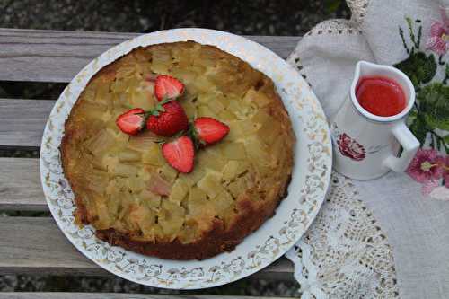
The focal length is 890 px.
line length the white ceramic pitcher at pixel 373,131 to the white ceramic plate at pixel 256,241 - 6.4 inches.
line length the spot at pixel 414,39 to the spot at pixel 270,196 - 9.7 inches.
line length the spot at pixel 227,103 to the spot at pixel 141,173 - 4.6 inches.
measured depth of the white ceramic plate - 35.6 inches.
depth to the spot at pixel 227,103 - 36.0 inches.
